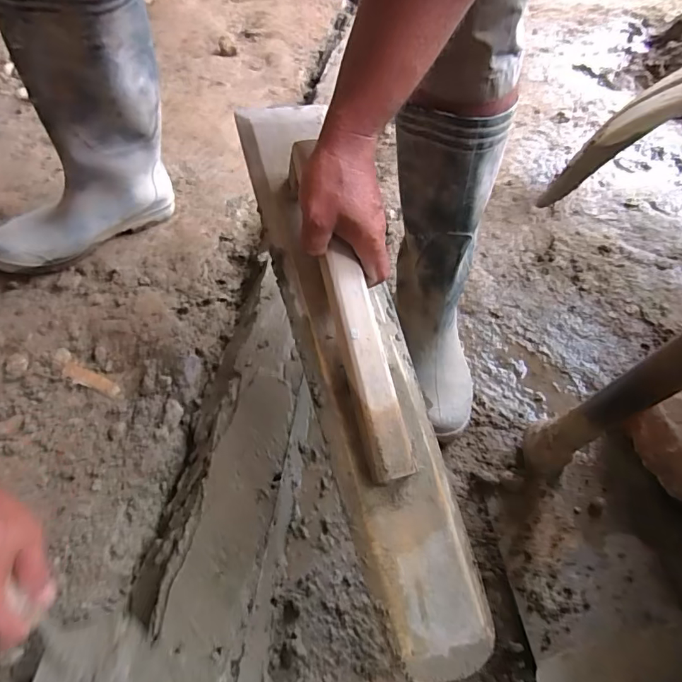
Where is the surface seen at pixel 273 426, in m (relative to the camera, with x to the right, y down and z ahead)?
(-0.080, 0.101, 0.537)

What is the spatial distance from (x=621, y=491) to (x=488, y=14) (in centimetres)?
53.6

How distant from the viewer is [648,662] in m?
0.43

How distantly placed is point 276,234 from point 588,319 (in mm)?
528

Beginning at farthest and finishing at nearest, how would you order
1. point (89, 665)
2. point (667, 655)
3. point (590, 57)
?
point (590, 57) → point (667, 655) → point (89, 665)

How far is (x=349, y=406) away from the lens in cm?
40.0

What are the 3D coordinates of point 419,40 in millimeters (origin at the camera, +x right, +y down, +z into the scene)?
(55, -212, 317)

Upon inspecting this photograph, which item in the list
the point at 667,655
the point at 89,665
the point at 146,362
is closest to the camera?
the point at 89,665

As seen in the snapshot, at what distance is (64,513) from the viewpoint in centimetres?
48.3

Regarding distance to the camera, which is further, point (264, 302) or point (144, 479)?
point (264, 302)

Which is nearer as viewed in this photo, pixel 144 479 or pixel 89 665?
pixel 89 665

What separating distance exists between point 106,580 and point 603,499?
0.56 meters

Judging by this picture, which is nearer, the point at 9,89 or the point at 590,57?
the point at 9,89

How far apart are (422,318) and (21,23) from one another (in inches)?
21.48

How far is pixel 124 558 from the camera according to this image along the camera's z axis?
0.48m

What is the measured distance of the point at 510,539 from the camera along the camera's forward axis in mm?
520

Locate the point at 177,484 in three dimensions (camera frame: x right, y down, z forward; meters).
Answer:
(-0.193, 0.169, 0.534)

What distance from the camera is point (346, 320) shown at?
39.2 cm

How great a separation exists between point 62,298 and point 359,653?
23.12 inches

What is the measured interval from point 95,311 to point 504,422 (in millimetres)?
583

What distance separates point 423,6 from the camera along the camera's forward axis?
302 mm

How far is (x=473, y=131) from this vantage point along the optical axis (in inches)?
16.65

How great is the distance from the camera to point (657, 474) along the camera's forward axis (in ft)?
1.81
